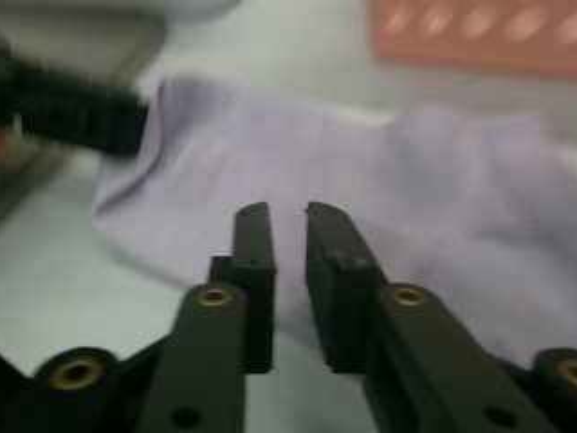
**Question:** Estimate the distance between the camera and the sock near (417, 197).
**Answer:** 12.8 cm.

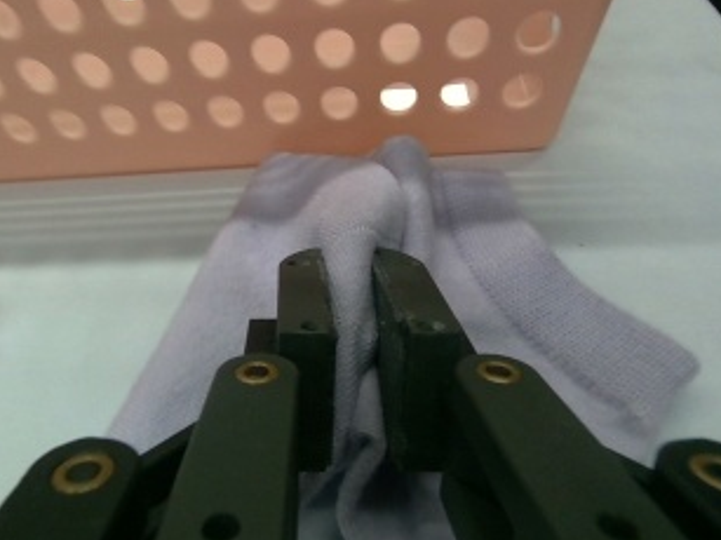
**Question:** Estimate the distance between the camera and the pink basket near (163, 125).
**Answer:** 13.3 cm.

